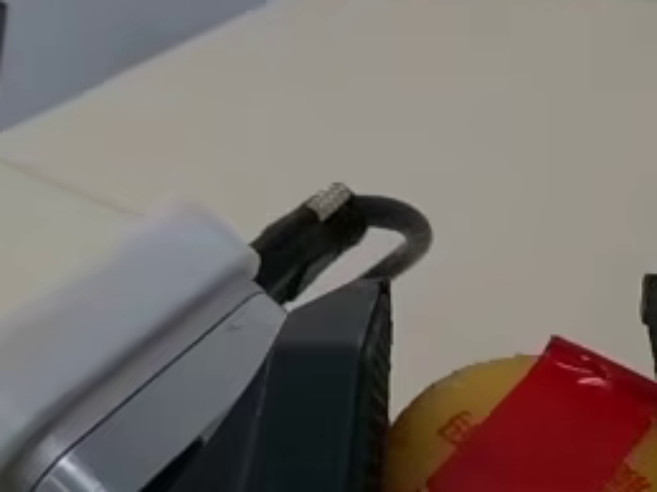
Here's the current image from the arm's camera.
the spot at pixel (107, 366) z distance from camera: 4.7 inches
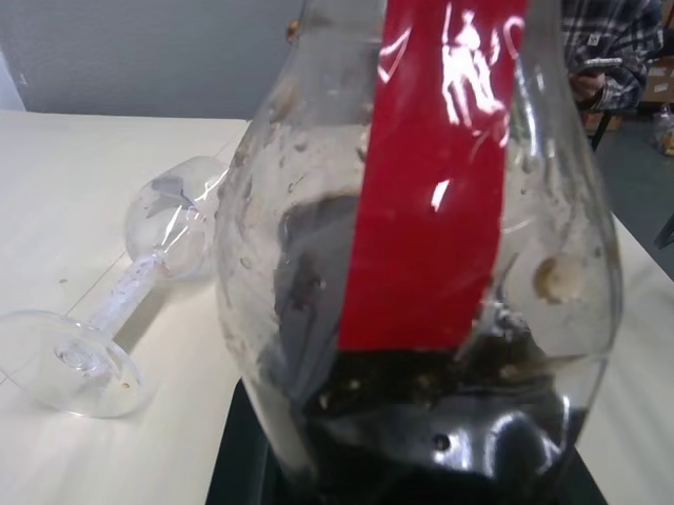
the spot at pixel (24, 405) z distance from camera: 8.1 inches
